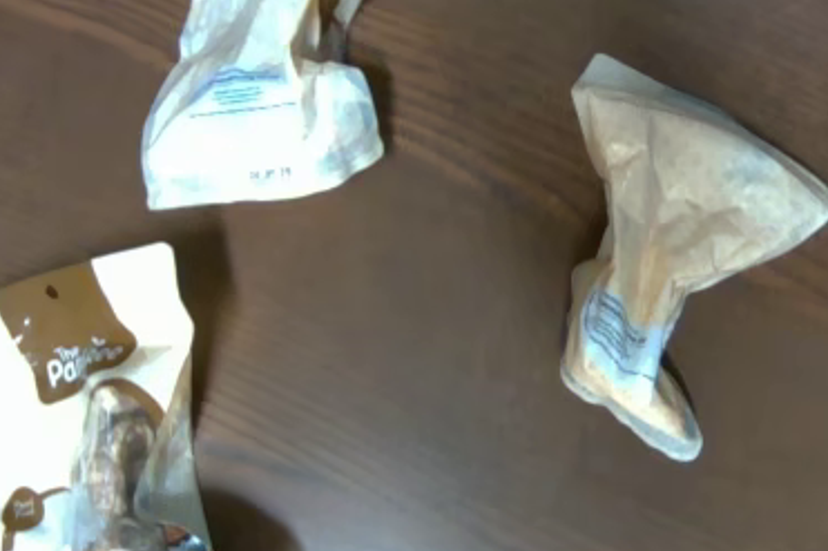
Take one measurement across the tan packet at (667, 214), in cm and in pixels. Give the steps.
Real size ≈ 16.8 cm
Edges: (571, 386), (724, 113)
Size in pixels = √((724 − 571)² + (386 − 113)²) = 313 px
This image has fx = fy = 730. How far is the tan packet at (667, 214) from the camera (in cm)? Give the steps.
Distance from the camera = focal length × real size ÷ size in pixels = 730 × 16.8 ÷ 313 = 39.2 cm
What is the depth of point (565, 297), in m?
0.402
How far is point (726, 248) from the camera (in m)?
0.365
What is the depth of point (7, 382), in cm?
38.0
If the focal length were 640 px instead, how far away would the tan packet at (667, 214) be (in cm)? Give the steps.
Distance from the camera = focal length × real size ÷ size in pixels = 640 × 16.8 ÷ 313 = 34.4 cm
